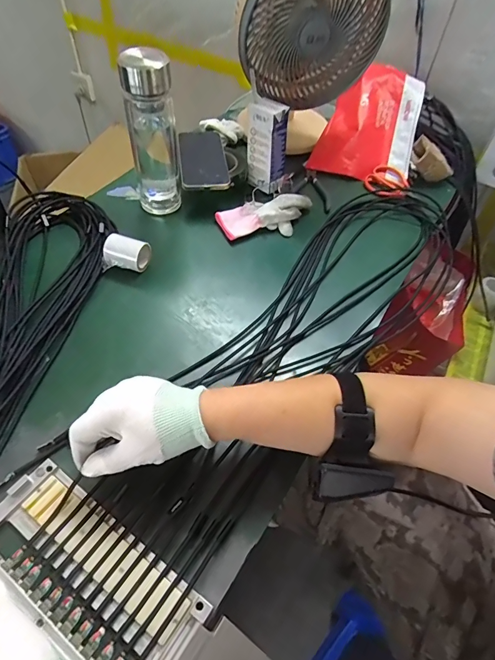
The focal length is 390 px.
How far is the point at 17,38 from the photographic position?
4.581 feet

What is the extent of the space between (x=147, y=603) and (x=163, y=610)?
0.01 m

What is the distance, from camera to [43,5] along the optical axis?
1292 millimetres

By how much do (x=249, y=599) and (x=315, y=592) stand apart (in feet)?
0.48

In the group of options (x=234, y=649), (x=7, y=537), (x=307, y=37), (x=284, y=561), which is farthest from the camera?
(x=284, y=561)

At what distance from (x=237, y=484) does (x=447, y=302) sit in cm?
61.7

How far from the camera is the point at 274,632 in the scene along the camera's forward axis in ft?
2.75

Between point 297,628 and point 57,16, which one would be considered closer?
point 297,628

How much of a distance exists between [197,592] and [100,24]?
5.535 feet

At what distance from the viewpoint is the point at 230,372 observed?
1.482ft

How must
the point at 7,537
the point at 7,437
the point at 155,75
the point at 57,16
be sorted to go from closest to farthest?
the point at 7,537
the point at 7,437
the point at 155,75
the point at 57,16

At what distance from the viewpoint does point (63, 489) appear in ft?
1.19

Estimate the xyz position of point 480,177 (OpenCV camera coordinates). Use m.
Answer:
(0.440, -0.288, 0.736)

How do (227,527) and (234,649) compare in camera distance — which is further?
(227,527)

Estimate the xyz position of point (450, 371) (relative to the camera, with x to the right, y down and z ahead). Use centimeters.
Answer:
(36.8, 7.5, 70.8)

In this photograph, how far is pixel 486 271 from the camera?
95.6cm

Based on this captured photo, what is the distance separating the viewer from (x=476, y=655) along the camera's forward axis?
1.154 ft

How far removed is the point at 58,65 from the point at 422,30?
1.23 metres

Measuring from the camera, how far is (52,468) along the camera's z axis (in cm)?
37.0

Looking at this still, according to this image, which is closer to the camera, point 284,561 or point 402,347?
point 402,347

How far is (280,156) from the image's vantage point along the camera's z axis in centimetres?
63.4

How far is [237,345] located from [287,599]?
678mm

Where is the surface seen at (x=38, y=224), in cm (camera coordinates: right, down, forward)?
(-31.1, -15.7, 58.1)
